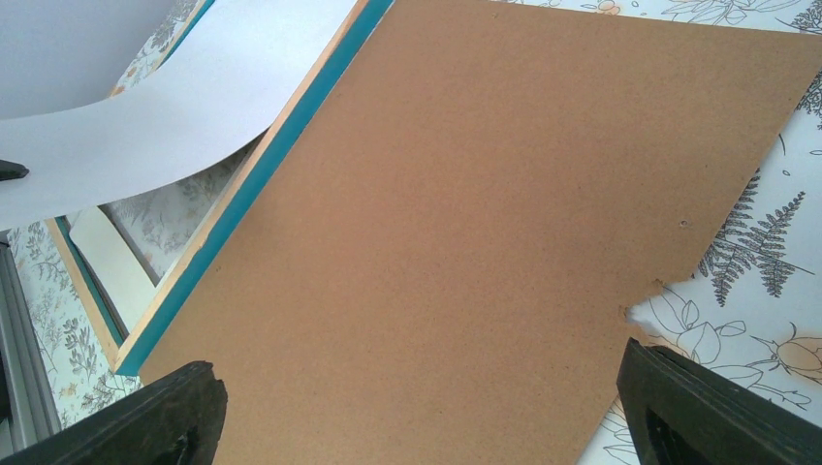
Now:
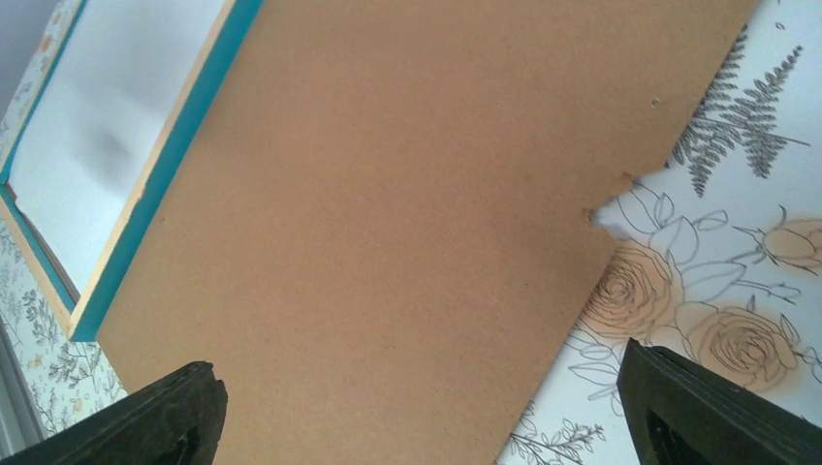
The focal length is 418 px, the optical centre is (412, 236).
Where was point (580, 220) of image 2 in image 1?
[616, 315]
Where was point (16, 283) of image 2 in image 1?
[59, 310]
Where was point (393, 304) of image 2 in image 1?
[441, 372]
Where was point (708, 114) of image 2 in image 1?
[728, 237]
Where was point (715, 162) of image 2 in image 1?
[734, 278]
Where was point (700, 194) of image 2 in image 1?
[722, 304]
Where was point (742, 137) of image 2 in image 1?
[757, 260]
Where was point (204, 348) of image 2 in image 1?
[250, 395]
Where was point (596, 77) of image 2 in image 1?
[632, 194]
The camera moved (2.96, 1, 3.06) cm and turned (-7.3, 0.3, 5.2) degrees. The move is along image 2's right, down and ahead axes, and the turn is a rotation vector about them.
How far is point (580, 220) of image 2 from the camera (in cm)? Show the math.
Match in image 1: (616, 315)
Lens distortion: small
Corrected for the turn = (616, 315) rotated by (7.3, -0.3, -5.2) degrees = (615, 242)
Disparity in x = 615 - 580 = 35 px
Pixels from centre = 615 - 412 = 203 px
Depth = (focal length * move right - pixels from centre * move ahead) / disparity = (418 * 2.96 - 203 * 3.06) / 35 = (1237.28 - 621.18) / 35 = 616.1 / 35 = 17.6 cm
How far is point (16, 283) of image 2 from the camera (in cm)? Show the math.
Match in image 1: (59, 310)
Lens distortion: small
Corrected for the turn = (59, 310) rotated by (7.3, -0.3, -5.2) degrees = (68, 287)
Disparity in x = 68 - 16 = 52 px
Pixels from centre = 68 - 412 = -344 px
Depth = (focal length * move right - pixels from centre * move ahead) / disparity = (418 * 2.96 - (-344) * 3.06) / 52 = (1237.28 - (-1052.64)) / 52 = 2289.92 / 52 = 44.0 cm
